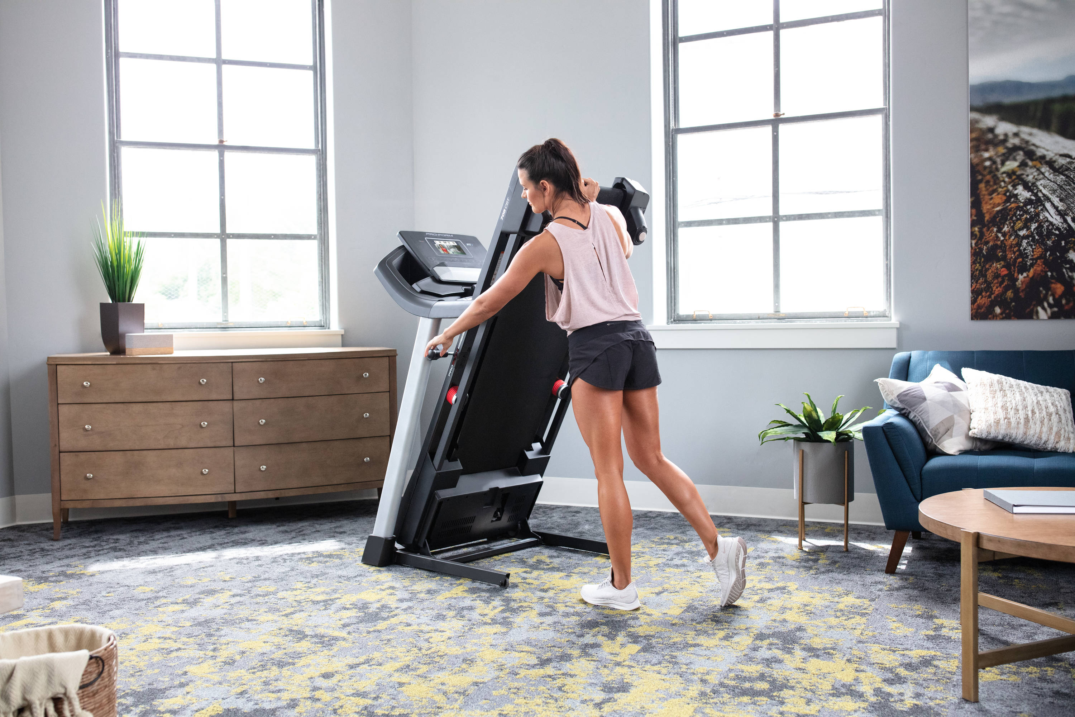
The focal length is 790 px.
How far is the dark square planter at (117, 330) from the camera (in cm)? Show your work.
Edges: (121, 302), (121, 354)
Real span ≈ 26.2 cm
Apparent span = 354 - 302 = 52 px
Depth = focal length × real span / apparent span = 790 × 26.2 / 52 = 398.0 cm
